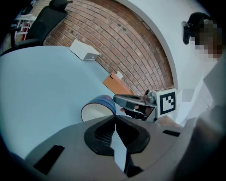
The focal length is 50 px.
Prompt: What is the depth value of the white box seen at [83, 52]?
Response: 26.5 centimeters

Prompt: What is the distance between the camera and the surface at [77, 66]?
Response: 22.4 centimeters

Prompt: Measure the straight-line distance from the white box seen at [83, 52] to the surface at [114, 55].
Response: 30.7 centimeters

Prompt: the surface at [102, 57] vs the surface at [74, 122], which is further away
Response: the surface at [102, 57]

